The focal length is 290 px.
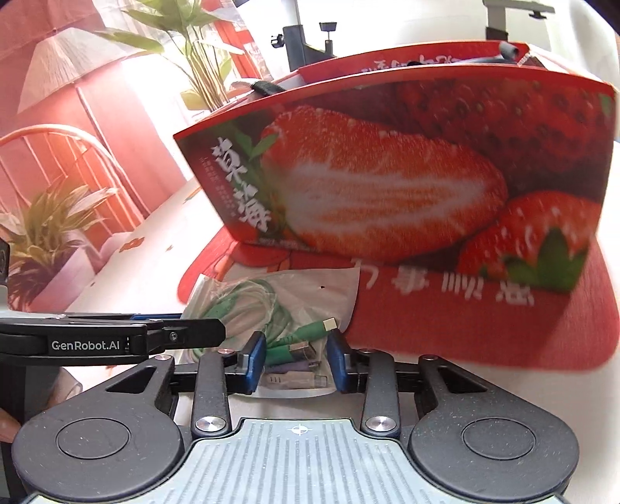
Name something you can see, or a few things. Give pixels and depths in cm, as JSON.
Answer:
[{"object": "bag", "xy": [279, 298], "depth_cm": 19.6}, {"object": "box", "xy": [407, 166], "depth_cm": 13.4}]

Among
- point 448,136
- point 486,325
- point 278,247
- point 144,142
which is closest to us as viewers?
point 448,136

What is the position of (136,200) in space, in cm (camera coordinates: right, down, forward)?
(-30.3, -13.1, 47.5)

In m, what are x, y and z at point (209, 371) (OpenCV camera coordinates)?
(-0.029, 0.034, 0.089)

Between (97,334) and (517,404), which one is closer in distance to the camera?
(517,404)

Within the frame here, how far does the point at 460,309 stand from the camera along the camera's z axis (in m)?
0.155

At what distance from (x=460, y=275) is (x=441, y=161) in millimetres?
82

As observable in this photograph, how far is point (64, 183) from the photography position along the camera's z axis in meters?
0.345

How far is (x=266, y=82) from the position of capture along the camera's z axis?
7.16 inches

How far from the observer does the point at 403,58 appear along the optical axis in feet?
0.819

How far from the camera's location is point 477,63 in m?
0.077

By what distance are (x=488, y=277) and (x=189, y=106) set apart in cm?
63.1

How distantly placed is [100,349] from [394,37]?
3.752 feet

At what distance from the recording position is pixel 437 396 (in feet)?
0.230

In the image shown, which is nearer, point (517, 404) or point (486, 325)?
point (517, 404)

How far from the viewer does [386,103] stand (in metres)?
0.115

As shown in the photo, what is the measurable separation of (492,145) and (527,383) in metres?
0.120

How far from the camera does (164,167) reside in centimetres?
51.3
